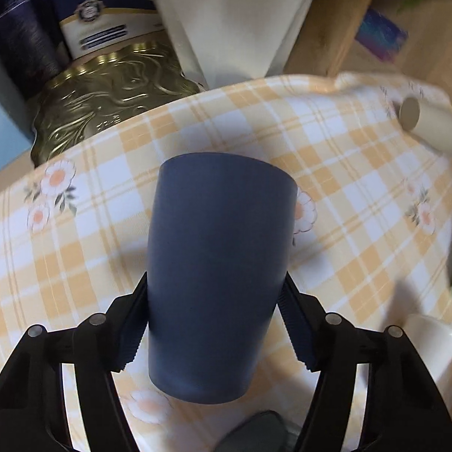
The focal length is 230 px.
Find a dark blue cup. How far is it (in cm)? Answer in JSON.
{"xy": [216, 265], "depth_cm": 7.7}
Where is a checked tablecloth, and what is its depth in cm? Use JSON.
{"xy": [347, 175], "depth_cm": 18.0}
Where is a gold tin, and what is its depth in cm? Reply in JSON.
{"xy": [111, 104], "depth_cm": 23.1}
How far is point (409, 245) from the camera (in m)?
0.159
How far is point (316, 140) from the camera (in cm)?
18.9
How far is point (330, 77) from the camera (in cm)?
21.1
